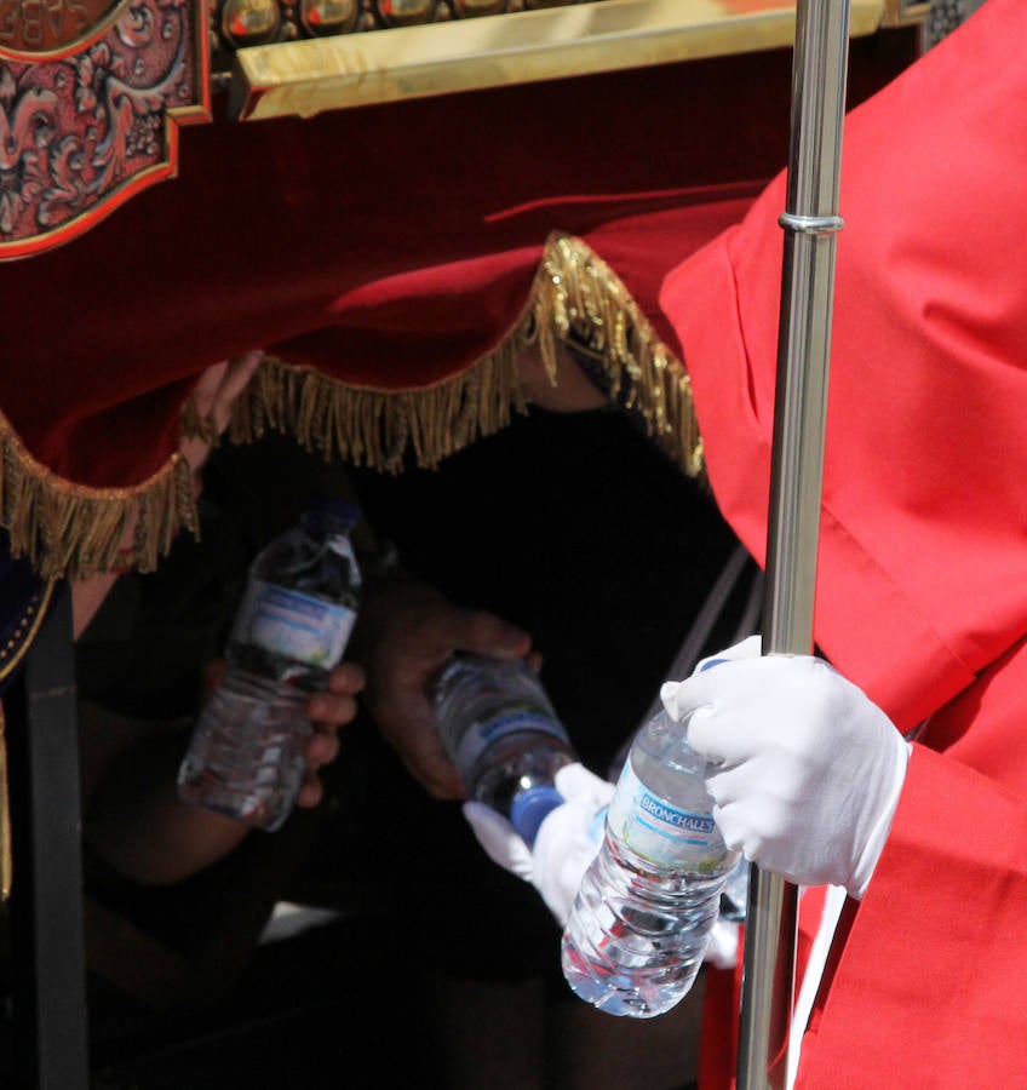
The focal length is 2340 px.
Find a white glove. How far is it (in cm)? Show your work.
Location: (793, 763)
Opposite edges: (711, 657), (873, 867)
Apparent size = √((873 − 711)² + (867 − 657)²) = 265 px
Physical size ≈ 12.7 cm
Distance = focal length × physical size / apparent size = 2340 × 12.7 / 265 = 112.1 cm
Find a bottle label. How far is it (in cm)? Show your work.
Location: (664, 829)
Opposite edges: (613, 797), (719, 864)
Apparent size = √((719 − 613)² + (864 − 797)²) = 125 px
Physical size ≈ 6.3 cm
Distance = focal length × physical size / apparent size = 2340 × 6.3 / 125 = 117.9 cm
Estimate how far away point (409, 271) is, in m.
1.403
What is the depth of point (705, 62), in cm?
150.5
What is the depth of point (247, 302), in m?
1.356
